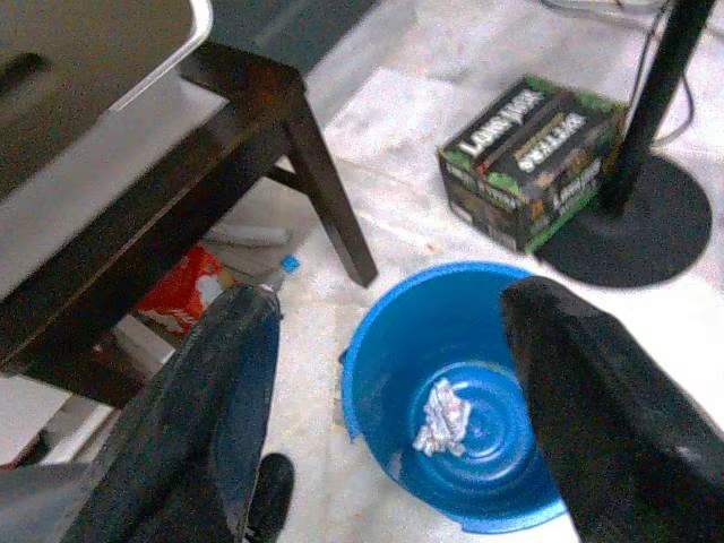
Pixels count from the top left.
Is the red packet at [186, 290] nearer the camera than the dark table leg at [329, 192] is? Answer yes or no. -> no
Compare the depth of the surface at [379, 156] and the surface at [442, 25]. Which is farther? -> Of the surface at [379, 156] and the surface at [442, 25], the one sitting further away is the surface at [442, 25].
What's the distance from my viewpoint to the surface at [92, 106]? -> The distance from the camera to the surface at [92, 106] is 33.8 cm.
Depth to the surface at [511, 246], please. -> Along the camera's viewing axis, the surface at [511, 246] is 76.8 cm out.
Depth reading at the surface at [515, 35]? -> The camera depth at the surface at [515, 35] is 105.7 cm.
